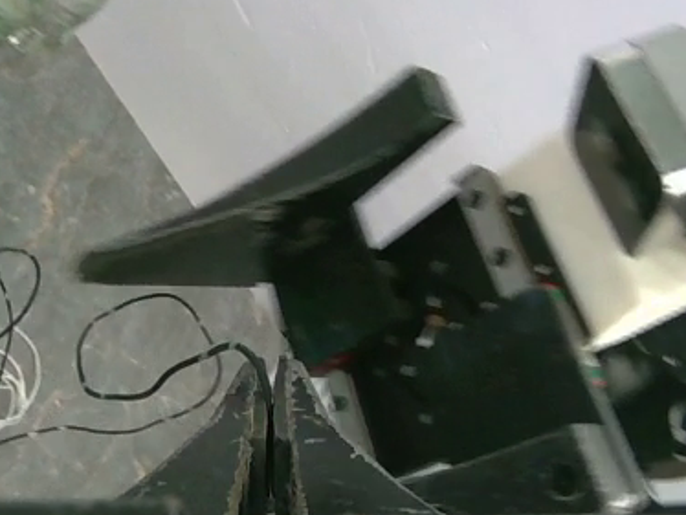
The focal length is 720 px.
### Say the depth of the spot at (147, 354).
711 millimetres

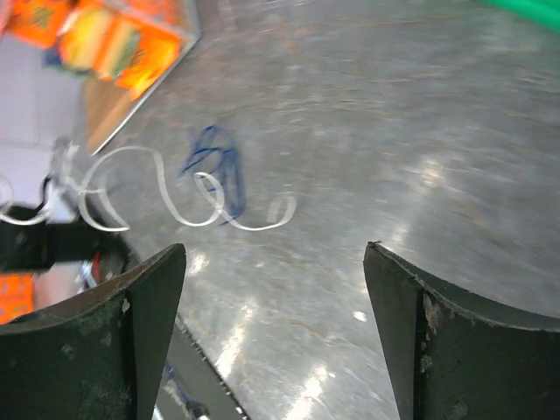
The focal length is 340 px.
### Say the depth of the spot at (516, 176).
173 millimetres

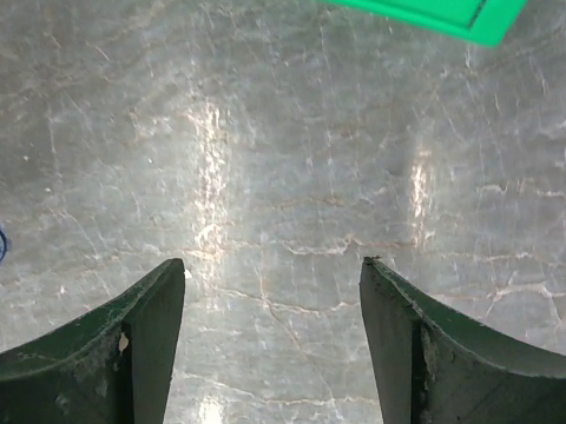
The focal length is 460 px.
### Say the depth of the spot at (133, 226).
307 millimetres

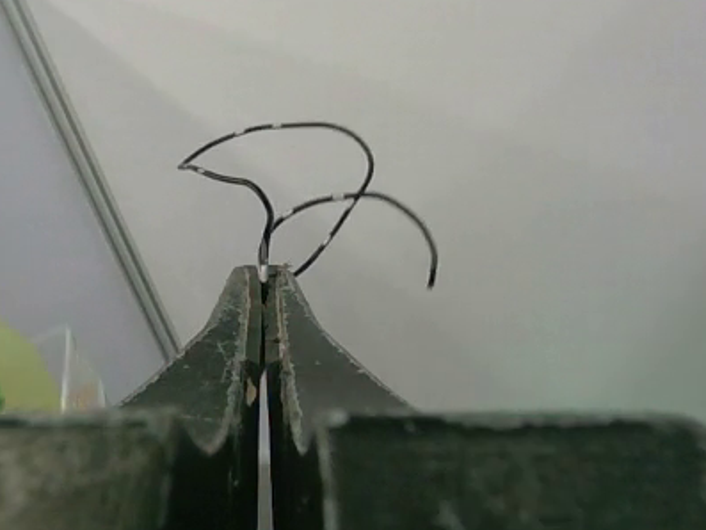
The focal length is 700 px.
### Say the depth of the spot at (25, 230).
972 millimetres

